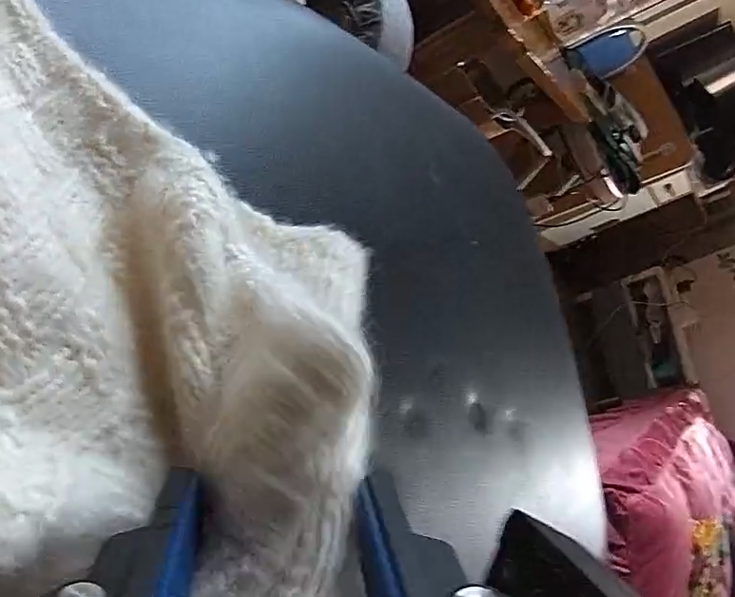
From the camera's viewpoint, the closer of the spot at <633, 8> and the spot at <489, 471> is the spot at <489, 471>.
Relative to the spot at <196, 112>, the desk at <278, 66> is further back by 7.5 cm.
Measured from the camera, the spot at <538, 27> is 126.8 cm away.
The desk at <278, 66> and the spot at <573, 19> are 124.4 cm apart.
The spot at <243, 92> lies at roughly 31.2 cm from the camera.
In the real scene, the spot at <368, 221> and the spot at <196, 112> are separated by 13.2 cm, point to point.
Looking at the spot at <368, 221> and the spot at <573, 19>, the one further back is the spot at <573, 19>.
